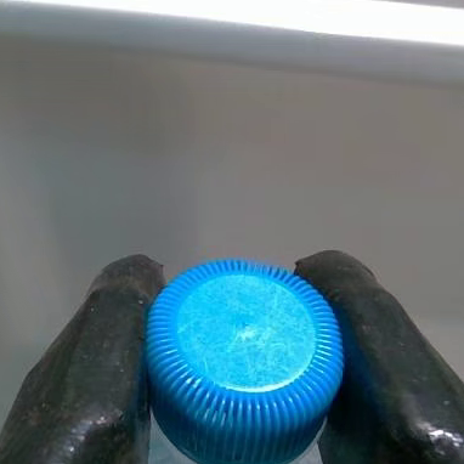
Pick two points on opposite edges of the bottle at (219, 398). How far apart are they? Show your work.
Actual span ≈ 2.6 cm
Edge pixels: (150, 397), (331, 401)
Apparent span = sqrt((331 - 150)^2 + (401 - 397)^2) = 181 px
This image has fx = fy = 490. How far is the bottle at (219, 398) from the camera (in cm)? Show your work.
Depth = focal length * actual span / apparent span = 490 * 2.6 / 181 = 7.0 cm
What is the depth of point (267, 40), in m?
0.101
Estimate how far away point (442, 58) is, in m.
0.099
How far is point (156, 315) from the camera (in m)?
0.073
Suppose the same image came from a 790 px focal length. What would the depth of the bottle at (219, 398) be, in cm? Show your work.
Depth = focal length * actual span / apparent span = 790 * 2.6 / 181 = 11.3 cm
